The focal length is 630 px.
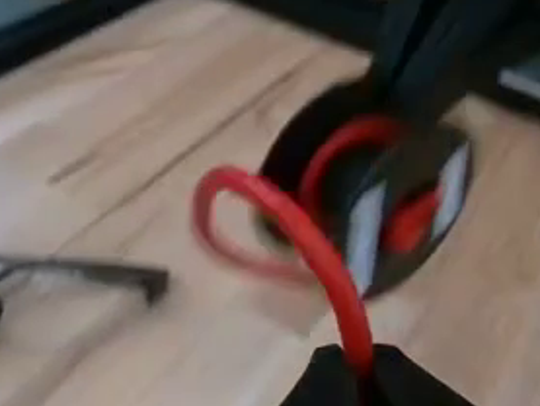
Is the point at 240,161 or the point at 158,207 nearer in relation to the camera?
the point at 158,207

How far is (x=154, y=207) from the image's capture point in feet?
1.163

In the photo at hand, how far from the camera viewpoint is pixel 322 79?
0.485 m

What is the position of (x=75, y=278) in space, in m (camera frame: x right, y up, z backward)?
(-0.096, -0.037, -0.309)

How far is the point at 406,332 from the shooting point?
0.306m

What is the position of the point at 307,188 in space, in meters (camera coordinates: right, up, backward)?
(0.011, 0.004, -0.181)

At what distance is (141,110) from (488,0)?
27.9cm

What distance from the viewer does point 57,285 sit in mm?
305

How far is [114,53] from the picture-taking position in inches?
18.75

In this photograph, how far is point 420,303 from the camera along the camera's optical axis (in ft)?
1.056

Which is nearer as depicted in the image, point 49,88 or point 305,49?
point 49,88

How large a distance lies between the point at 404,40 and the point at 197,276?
16.4 centimetres

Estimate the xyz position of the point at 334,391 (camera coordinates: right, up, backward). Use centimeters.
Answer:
(0.9, -2.5, -8.2)

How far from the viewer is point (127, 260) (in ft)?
1.057

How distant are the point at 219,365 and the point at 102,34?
0.314 meters

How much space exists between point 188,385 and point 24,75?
0.272m

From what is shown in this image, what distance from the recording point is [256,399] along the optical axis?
26.8cm

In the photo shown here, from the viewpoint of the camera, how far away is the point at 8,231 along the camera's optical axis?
12.94 inches

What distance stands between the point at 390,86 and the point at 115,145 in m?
0.228

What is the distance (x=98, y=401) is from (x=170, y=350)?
1.54 inches

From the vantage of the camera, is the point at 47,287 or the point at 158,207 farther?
the point at 158,207

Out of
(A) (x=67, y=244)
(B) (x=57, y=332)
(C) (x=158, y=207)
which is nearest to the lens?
(B) (x=57, y=332)

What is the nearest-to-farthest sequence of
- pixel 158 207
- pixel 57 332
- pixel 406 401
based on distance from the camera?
pixel 406 401 → pixel 57 332 → pixel 158 207
